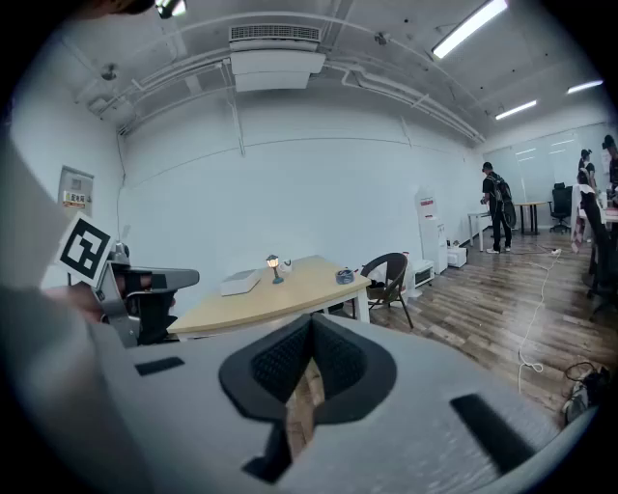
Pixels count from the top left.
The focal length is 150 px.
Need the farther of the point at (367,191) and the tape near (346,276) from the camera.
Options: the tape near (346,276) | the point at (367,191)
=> the point at (367,191)
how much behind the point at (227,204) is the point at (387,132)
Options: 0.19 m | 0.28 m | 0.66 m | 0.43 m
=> 0.43 m
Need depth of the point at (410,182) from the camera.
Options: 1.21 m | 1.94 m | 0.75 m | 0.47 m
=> 1.94 m
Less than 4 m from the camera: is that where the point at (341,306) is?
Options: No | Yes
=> Yes
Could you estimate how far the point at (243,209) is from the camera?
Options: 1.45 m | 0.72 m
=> 1.45 m
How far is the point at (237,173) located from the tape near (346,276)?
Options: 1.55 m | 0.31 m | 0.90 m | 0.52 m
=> 1.55 m
